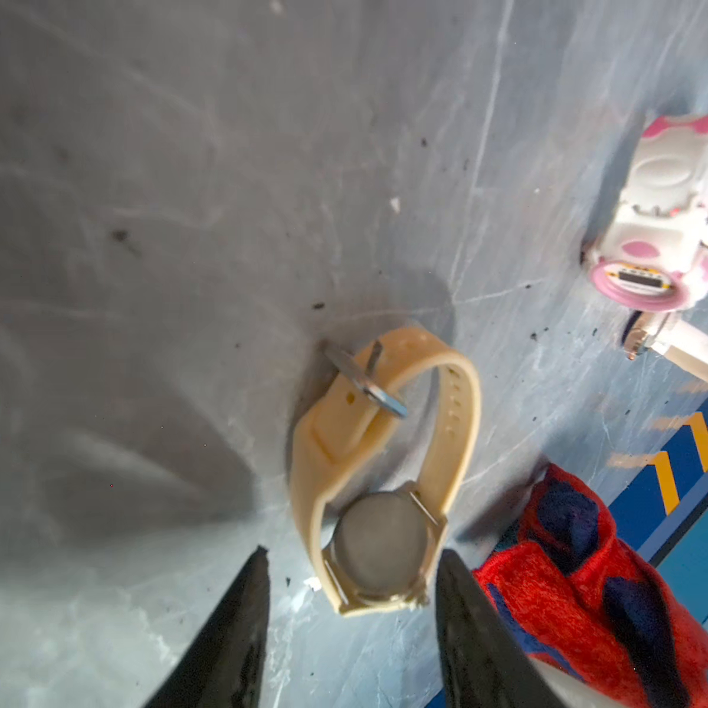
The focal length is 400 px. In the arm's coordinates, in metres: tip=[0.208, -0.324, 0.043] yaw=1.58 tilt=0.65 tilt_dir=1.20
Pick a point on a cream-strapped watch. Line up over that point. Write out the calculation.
Cream-strapped watch: pixel (375, 566)
Going straight down, the gripper lands at: (305, 488)
Gap right in the image ~ 0.009 m
Gap up in the image ~ -0.015 m
Image right, in the arm's axes = (cos(yaw), sin(yaw)) = (cos(1.58), sin(1.58)) = (-0.009, 1.000)
Image up, in the arm's axes = (-sin(yaw), cos(yaw)) = (-1.000, -0.009)
Move = gap right * image right + gap up * image up = 0.009 * (-0.009, 1.000) + (-0.015) * (-1.000, -0.009) = (0.015, 0.009) m
Goal = tip + move = (0.208, -0.324) + (0.015, 0.009) = (0.223, -0.315) m
Length of the move = sqrt(0.015**2 + 0.009**2) = 0.017 m
Lined up before the move (within 0.02 m)? 0.017 < 0.02, so yes
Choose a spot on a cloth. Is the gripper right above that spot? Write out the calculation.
Cloth: pixel (591, 613)
Going straight down, the gripper lands at: (305, 488)
Gap right in the image ~ 0.102 m
Gap up in the image ~ -0.103 m
Image right, in the arm's axes = (cos(yaw), sin(yaw)) = (cos(1.58), sin(1.58)) = (-0.009, 1.000)
Image up, in the arm's axes = (-sin(yaw), cos(yaw)) = (-1.000, -0.009)
Move = gap right * image right + gap up * image up = 0.102 * (-0.009, 1.000) + (-0.103) * (-1.000, -0.009) = (0.102, 0.103) m
Goal = tip + move = (0.208, -0.324) + (0.102, 0.103) = (0.310, -0.221) m
Length of the move = sqrt(0.102**2 + 0.103**2) = 0.145 m
Lined up (within 0.02 m)? 0.145 >= 0.02, so no
